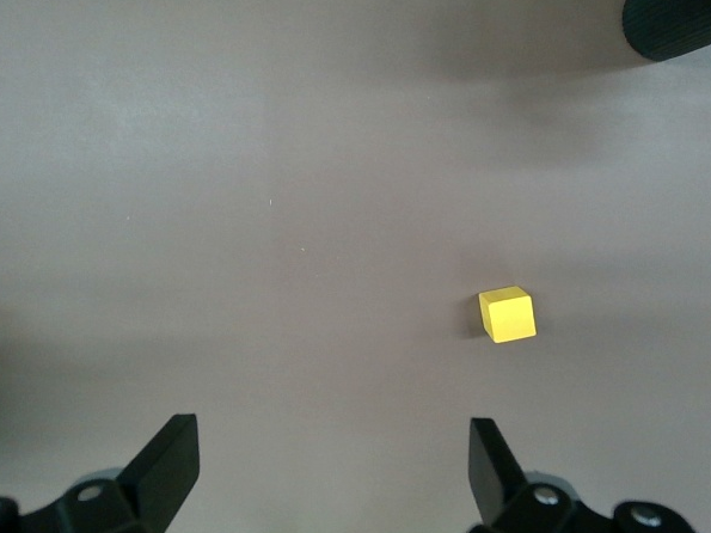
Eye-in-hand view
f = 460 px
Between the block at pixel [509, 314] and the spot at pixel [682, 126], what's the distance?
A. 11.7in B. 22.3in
A
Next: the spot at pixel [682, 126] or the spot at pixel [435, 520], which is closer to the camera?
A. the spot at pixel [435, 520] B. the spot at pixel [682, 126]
B
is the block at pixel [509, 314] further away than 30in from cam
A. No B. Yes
A
